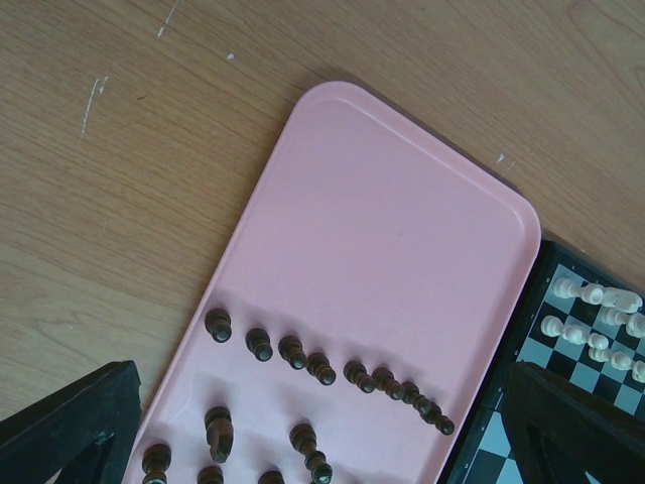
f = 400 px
> What's the distance to the spot at pixel [378, 250] from the camera position (m)? Answer in JSON.
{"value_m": 0.278}
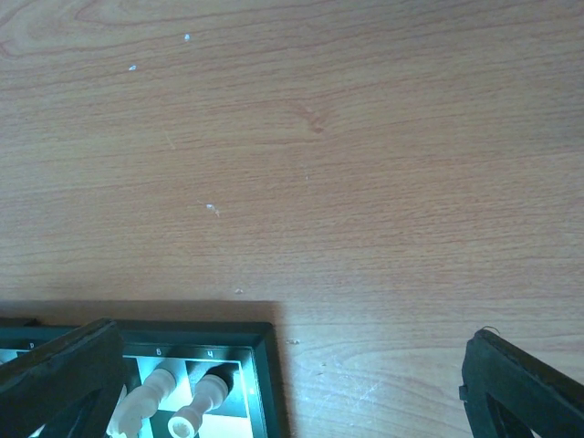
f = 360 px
> What's the distance to the spot at pixel [216, 245] from the camera position (m)? Answer in JSON.
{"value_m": 0.190}
